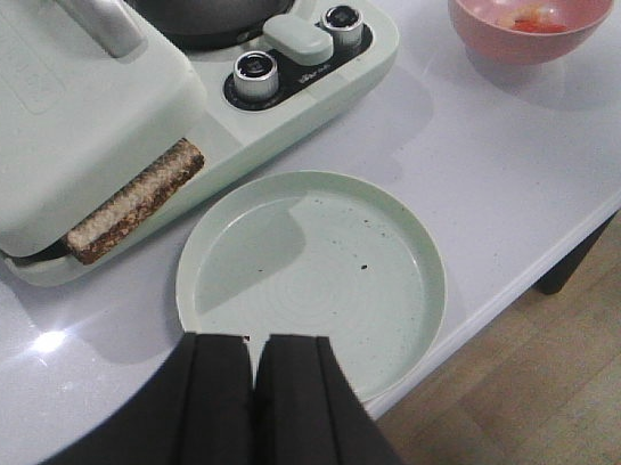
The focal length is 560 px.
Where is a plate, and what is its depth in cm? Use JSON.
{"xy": [313, 253], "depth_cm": 41.2}
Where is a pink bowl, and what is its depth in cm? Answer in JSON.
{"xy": [477, 19], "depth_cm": 44.9}
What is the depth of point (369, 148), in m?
0.47
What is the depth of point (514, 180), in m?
0.44
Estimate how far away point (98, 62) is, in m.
0.35
